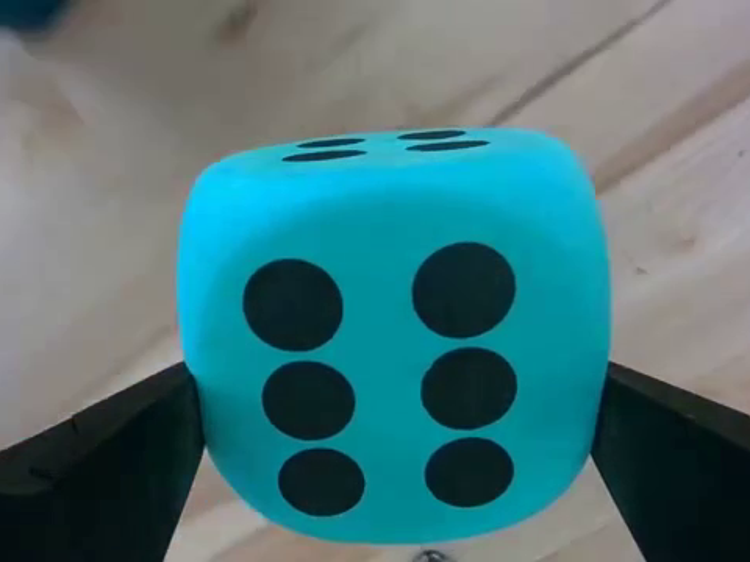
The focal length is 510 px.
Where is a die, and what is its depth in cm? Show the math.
Pixel: (396, 259)
Edges: (182, 344), (609, 330)
Size in pixels = √((609 − 182)² + (344 − 330)²) = 427 px
Real size ≈ 7.6 cm
Distance from the camera = focal length × real size / size in pixels = 510 × 7.6 / 427 = 9.1 cm
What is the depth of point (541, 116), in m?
0.180
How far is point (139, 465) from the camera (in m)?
0.075
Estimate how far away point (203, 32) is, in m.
0.178
